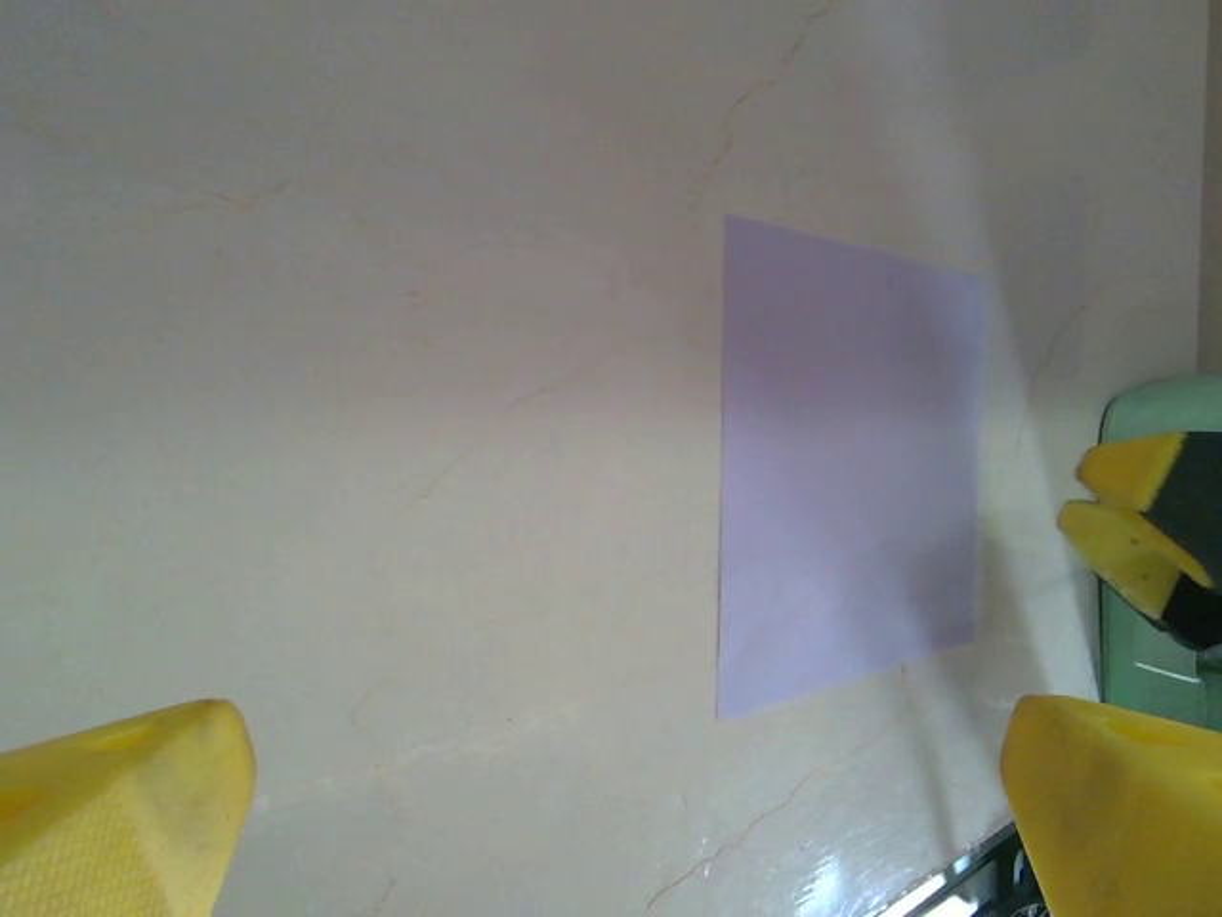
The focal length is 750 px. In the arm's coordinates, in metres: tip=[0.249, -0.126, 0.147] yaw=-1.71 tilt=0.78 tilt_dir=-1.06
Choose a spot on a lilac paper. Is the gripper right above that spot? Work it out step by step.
Lilac paper: at (854, 344)
Where the gripper would land: (314, 589)
Offset right in the picture ≈ 0.234 m
Offset up in the picture ≈ 0.082 m
Picture right, in the arm's axes = (cos(yaw), sin(yaw)) = (cos(-1.71), sin(-1.71)) = (-0.139, -0.990)
Picture up, in the arm's axes = (-sin(yaw), cos(yaw)) = (0.990, -0.139)
Move = offset right * picture right + offset up * picture up = 0.234 * (-0.139, -0.990) + 0.082 * (0.990, -0.139) = (0.049, -0.243) m
New position = tip + move = (0.249, -0.126) + (0.049, -0.243) = (0.298, -0.369) m
Length of the move = sqrt(0.049^2 + (-0.243)^2) = 0.248 m
Lined up (within 0.02 m)? 0.248 >= 0.02, so no
